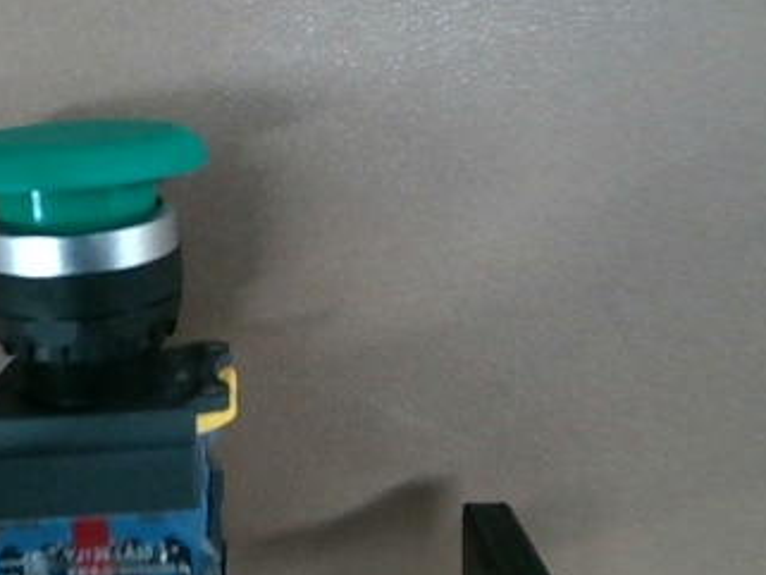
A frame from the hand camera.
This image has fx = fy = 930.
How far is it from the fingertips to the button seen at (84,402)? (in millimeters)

45

